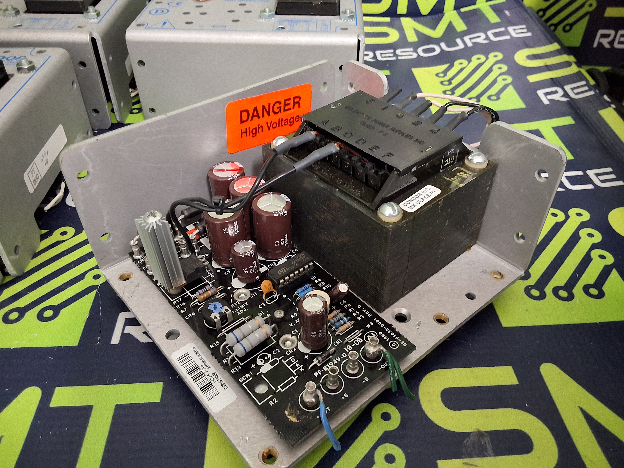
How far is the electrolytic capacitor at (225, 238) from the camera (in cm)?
21.0
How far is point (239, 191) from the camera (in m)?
0.223
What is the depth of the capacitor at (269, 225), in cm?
21.5
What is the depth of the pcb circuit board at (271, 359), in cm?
20.7
